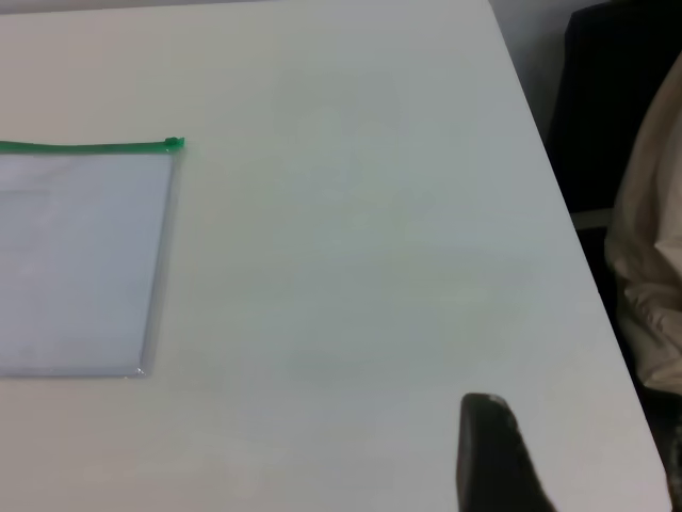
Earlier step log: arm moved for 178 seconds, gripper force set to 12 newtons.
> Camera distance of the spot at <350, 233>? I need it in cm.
54.1 cm
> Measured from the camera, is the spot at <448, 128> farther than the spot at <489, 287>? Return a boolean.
true
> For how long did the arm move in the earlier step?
178 seconds
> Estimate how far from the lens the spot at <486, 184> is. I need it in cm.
57.3 cm
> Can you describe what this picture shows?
A mostly bare white tabletop holds a clear pouch with a green zip at the left, with a dark gripper finger at the bottom and beige fabric at the right.
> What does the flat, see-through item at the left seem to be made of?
It seems to be made of clear plastic.
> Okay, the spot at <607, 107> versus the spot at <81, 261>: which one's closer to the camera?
the spot at <81, 261>
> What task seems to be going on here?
Unclear, perhaps handling a zip pouch
